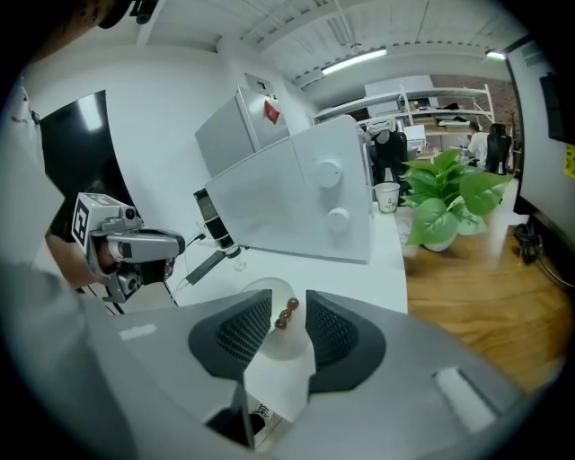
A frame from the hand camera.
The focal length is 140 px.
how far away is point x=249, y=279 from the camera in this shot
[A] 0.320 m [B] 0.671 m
A
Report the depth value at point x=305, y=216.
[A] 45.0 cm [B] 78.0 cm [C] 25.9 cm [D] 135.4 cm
C
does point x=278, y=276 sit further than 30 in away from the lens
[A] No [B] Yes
A
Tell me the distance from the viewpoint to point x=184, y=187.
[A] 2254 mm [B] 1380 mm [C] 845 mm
C
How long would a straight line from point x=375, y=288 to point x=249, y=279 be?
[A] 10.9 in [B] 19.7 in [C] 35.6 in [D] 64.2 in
A
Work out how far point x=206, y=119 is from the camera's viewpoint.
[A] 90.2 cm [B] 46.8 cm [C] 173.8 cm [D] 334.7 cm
A
